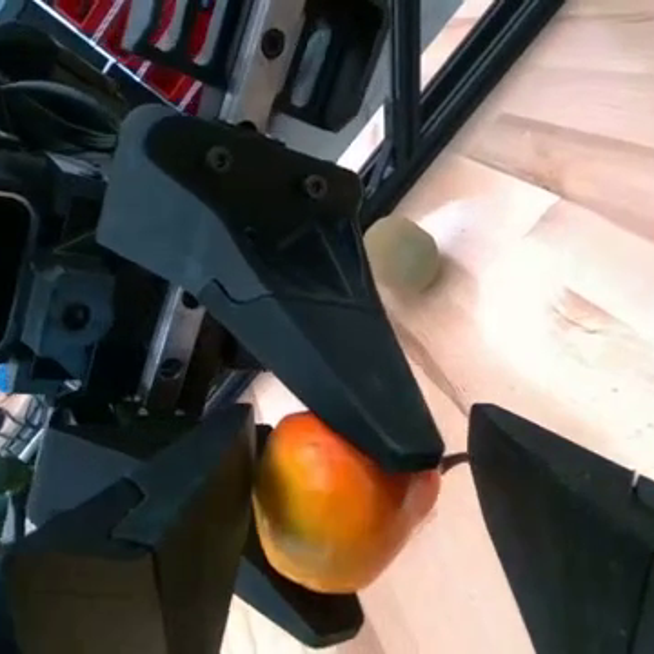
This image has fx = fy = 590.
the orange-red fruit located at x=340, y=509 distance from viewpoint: 9.1 centimetres
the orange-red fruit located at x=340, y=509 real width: 2.6 centimetres
